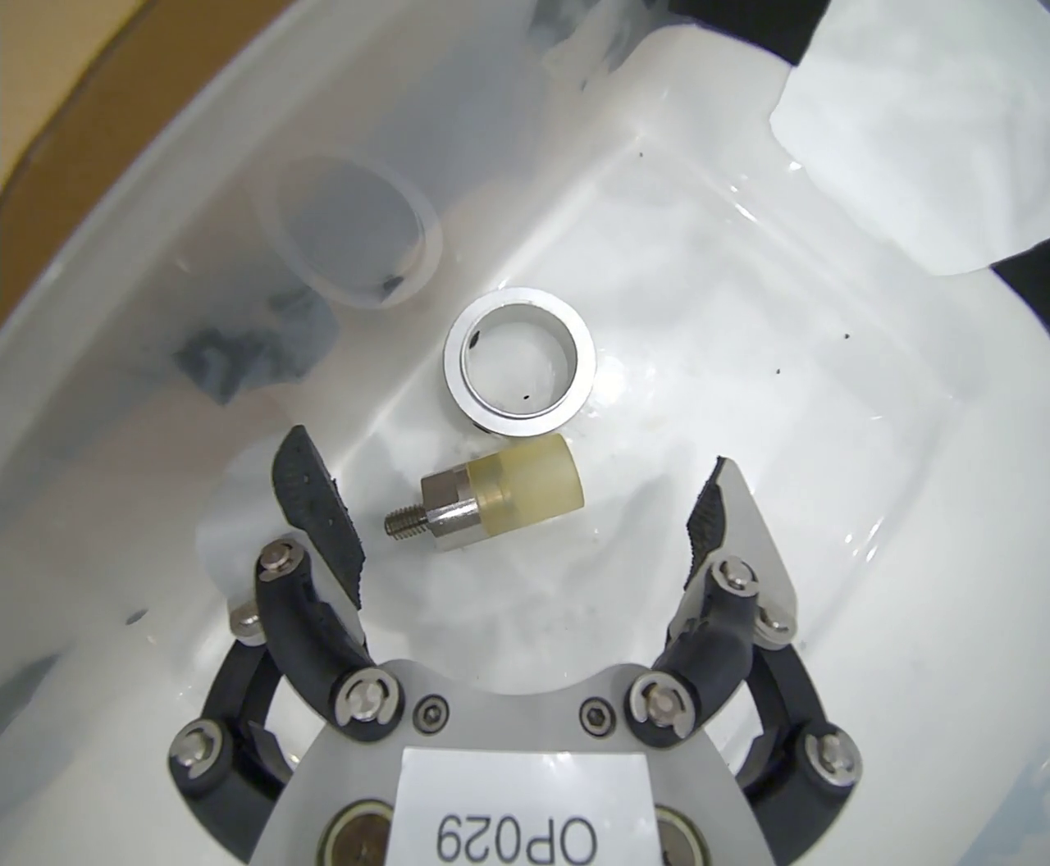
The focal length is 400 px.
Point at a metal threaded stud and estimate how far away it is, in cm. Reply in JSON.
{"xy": [500, 494], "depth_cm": 11.5}
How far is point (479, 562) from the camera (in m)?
0.136
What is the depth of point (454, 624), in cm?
13.5
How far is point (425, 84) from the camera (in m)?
0.066
